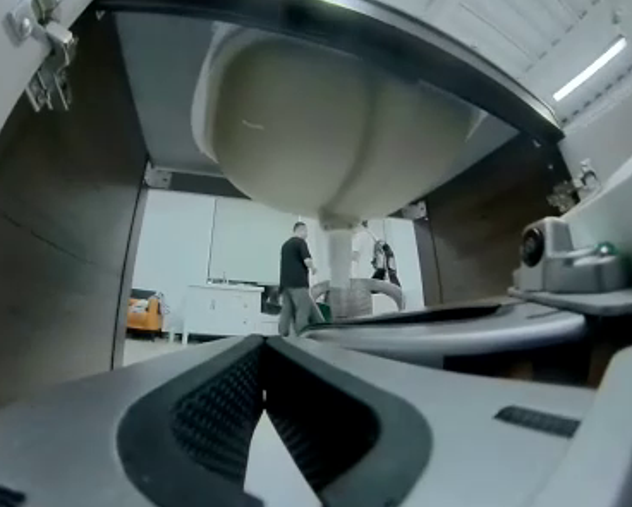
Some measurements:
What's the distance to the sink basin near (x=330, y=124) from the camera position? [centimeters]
30
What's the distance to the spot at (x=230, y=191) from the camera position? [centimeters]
58
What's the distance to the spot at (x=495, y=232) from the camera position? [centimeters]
55
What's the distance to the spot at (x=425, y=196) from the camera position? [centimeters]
75
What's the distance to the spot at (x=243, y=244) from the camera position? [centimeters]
414
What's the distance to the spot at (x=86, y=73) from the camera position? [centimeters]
16
